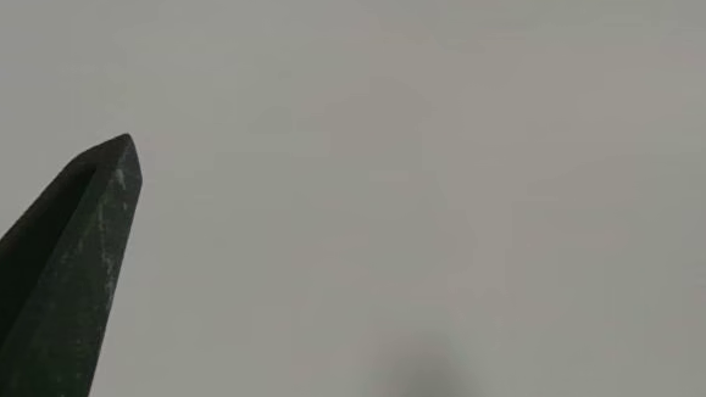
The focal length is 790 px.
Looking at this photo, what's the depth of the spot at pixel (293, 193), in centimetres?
24.8 centimetres.

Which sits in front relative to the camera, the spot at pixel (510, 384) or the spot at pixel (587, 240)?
The closer one is the spot at pixel (510, 384).

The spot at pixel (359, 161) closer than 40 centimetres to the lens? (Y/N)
Y.

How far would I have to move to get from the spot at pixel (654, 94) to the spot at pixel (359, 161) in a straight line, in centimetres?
11.0 centimetres or so.

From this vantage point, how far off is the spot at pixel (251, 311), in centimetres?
It's about 21.6 centimetres away.

